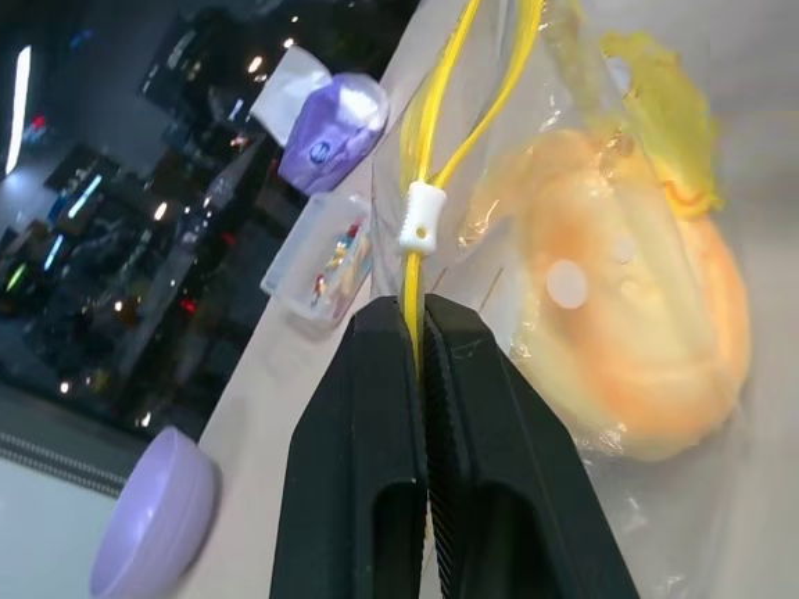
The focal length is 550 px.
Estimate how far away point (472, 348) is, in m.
0.076
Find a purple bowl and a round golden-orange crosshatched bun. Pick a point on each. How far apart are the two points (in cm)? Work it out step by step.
Purple bowl: pixel (158, 523), depth: about 40.7 cm
Round golden-orange crosshatched bun: pixel (630, 339), depth: about 13.7 cm
Offset across the image: about 27.5 cm
Depth offset = 40.7 - 13.7 = 27.0 cm
Distance = sqrt(offset across the image^2 + depth offset^2) = sqrt(27.5^2 + 27.0^2) = 38.5 cm
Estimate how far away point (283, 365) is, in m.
0.471
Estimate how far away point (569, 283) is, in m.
0.140
